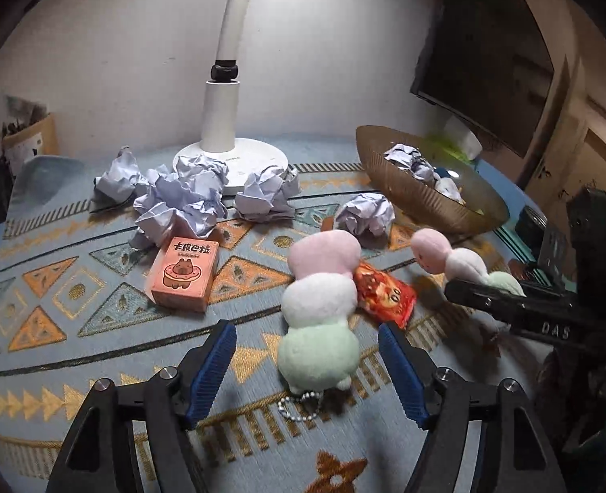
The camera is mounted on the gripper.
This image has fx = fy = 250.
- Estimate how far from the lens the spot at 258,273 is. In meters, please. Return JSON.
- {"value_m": 0.202}
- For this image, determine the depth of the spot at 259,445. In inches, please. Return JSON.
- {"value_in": 4.2}
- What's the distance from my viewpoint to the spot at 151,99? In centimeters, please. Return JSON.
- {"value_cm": 27.2}
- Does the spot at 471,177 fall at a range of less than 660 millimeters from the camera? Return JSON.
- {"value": true}
